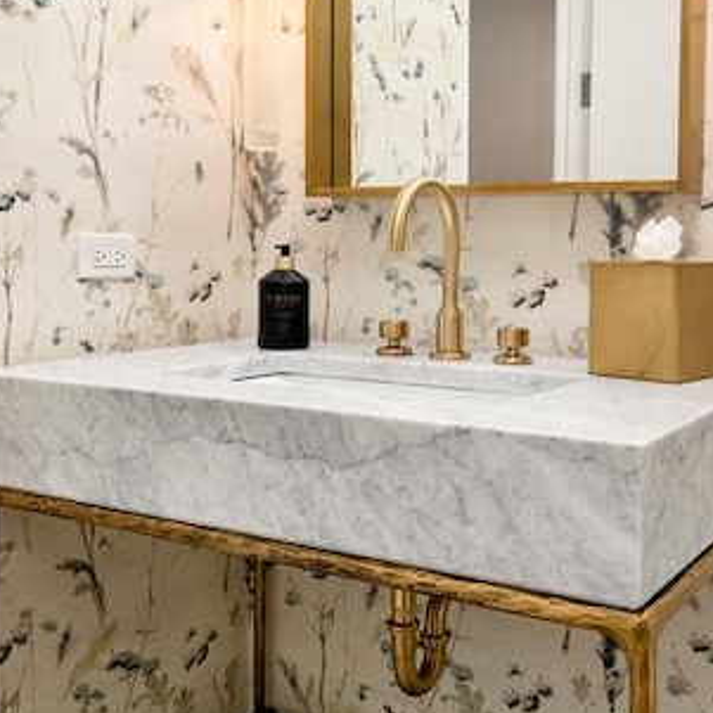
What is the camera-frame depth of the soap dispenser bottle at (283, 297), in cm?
171.1
